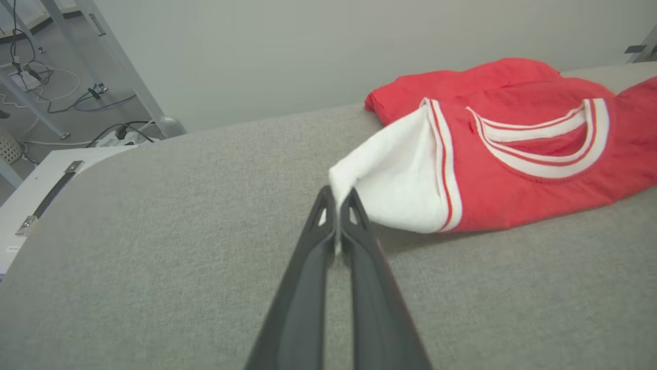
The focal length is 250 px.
the spot at pixel <48, 225> z-depth (millimeters): 246
distance between the spot at pixel <240, 225> and the spot at pixel <269, 119> (millimeters): 174
the spot at pixel <269, 119> camera depth (millimeters): 341
the spot at pixel <550, 332> depth estimate (millimeters): 150
camera-to-spot at pixel <306, 210> distance (millimeters): 218
the spot at pixel <306, 210> → the spot at pixel <501, 174> length (millimeters): 166
farther from viewpoint the spot at pixel <501, 174> vs the spot at pixel <178, 203>: spot at pixel <178, 203>
depth of the spot at pixel <240, 225> (millimeters): 214
